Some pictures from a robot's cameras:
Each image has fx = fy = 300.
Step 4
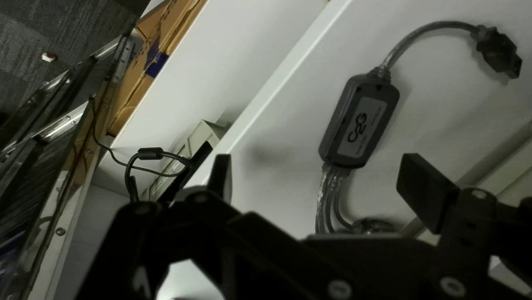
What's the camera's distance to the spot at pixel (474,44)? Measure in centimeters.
17.4 centimeters
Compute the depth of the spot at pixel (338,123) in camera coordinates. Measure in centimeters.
17.1 centimeters
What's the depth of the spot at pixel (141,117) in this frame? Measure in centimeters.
48.4 centimeters
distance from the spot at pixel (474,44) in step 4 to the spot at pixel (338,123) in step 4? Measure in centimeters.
9.0 centimeters
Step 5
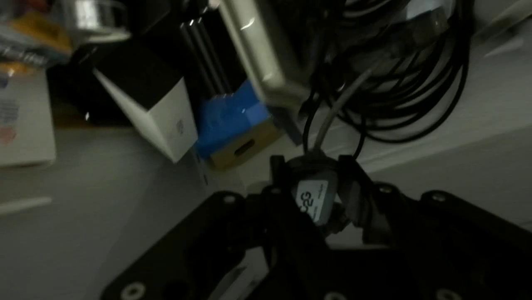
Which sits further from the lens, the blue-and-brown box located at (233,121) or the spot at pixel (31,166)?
the blue-and-brown box located at (233,121)
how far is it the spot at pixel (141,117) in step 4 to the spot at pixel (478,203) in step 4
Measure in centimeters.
47.2 centimeters
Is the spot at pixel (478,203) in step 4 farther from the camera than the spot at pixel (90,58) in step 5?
no
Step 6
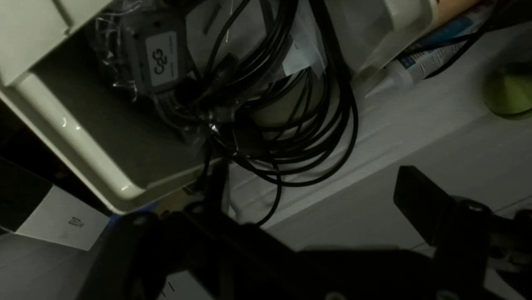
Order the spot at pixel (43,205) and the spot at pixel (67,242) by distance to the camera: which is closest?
the spot at pixel (43,205)
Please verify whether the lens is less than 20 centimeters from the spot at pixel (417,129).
no
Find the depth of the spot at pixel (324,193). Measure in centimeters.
43.7 centimeters
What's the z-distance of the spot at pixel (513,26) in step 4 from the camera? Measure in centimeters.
17.5 centimeters
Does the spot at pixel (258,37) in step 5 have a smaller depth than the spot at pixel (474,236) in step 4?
no
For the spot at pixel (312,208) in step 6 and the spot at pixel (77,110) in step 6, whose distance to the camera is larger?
the spot at pixel (312,208) in step 6
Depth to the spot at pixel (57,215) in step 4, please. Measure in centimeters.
39.6 centimeters
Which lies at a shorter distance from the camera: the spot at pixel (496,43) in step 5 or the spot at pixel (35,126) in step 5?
the spot at pixel (35,126) in step 5
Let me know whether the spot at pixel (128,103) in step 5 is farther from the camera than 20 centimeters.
yes
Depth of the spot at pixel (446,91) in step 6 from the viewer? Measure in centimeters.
38.0 centimeters
